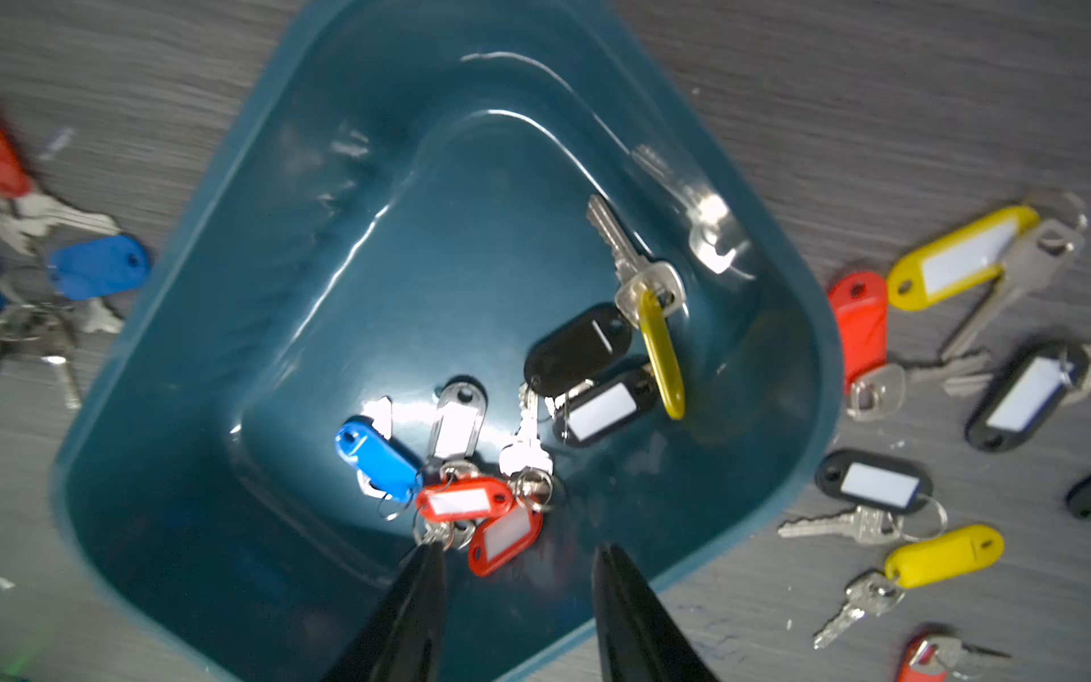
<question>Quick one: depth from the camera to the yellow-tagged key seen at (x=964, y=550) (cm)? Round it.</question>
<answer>17 centimeters</answer>
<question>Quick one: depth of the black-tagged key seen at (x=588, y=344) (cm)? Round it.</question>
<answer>16 centimeters</answer>
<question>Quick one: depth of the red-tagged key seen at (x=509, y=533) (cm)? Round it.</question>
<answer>18 centimeters</answer>
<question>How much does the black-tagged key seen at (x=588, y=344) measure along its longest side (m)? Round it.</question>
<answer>0.05 meters</answer>
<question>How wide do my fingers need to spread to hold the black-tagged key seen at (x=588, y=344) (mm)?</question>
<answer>24 millimeters</answer>
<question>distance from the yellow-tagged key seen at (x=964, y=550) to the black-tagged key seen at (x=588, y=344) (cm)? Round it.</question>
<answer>20 centimeters</answer>
